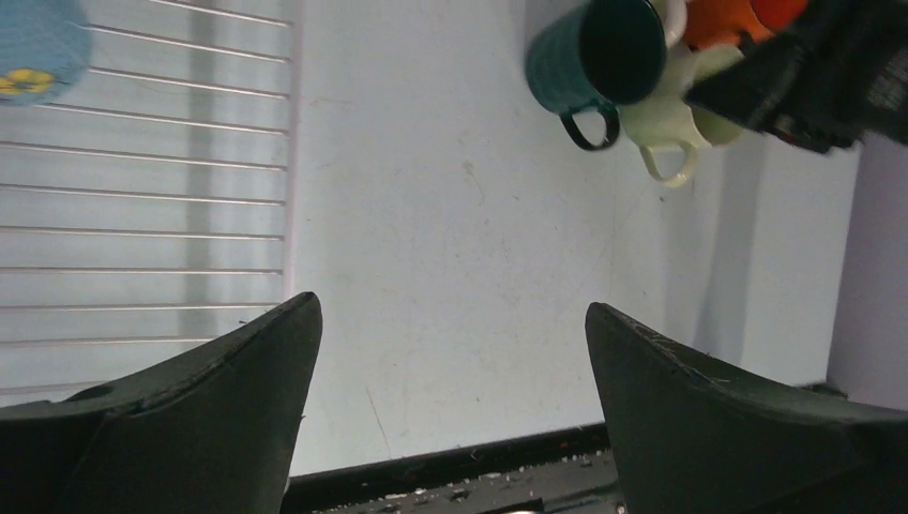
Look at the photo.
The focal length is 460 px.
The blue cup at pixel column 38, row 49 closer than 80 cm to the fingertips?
Yes.
